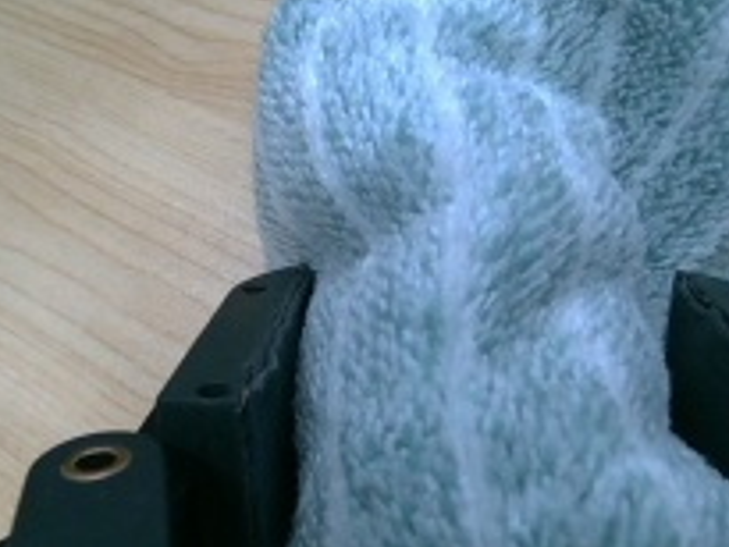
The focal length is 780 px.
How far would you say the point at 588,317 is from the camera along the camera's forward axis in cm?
7.7

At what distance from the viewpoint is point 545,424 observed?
7.1 centimetres

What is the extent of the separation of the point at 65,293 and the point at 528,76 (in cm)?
9.9

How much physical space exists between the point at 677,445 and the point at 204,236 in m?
0.10

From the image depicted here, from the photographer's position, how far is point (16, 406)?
13.5 cm

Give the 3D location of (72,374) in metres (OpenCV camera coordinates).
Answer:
(-0.050, 0.018, 0.137)

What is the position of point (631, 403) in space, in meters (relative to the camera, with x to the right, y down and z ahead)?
(0.026, 0.013, 0.073)

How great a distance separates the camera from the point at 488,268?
0.08m

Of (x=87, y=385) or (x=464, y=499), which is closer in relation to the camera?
(x=464, y=499)

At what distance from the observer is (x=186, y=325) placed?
14.1cm

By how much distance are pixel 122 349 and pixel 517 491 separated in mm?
90

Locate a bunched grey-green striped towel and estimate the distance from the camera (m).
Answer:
[510, 236], 0.077 m

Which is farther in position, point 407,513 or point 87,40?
point 87,40

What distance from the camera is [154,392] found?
13.4 centimetres

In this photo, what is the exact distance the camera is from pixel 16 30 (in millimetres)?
197

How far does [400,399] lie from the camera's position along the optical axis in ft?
0.25

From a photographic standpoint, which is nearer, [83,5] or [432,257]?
[432,257]
